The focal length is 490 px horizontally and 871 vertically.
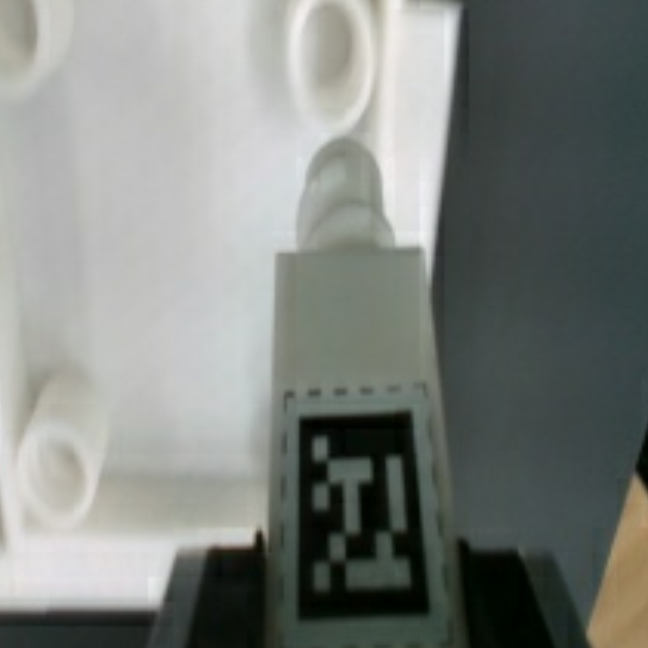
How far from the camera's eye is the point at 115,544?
0.23 meters

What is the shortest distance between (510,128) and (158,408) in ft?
0.61

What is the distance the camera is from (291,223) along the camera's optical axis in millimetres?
224

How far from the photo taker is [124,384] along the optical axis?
0.782ft

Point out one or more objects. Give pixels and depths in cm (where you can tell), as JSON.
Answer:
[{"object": "slab", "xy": [131, 263], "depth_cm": 22.3}, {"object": "held leg block", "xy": [359, 387]}, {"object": "corner socket", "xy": [325, 41], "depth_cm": 19.5}]

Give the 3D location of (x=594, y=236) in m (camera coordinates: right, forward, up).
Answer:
(0.134, 0.243, 0.025)

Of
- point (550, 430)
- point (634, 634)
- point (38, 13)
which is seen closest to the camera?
point (38, 13)

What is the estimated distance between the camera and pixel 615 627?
1377mm

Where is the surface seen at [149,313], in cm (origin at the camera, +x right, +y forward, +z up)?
(-8.2, 23.0, 0.3)

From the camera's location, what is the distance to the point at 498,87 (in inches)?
8.64

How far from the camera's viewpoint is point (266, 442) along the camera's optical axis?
25.5cm

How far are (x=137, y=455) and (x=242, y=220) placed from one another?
9.1 cm

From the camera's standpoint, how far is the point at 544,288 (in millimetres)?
248

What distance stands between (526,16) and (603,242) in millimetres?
80

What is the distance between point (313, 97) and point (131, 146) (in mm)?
80

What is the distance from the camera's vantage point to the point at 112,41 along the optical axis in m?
0.20

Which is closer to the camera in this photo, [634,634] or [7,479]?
[7,479]
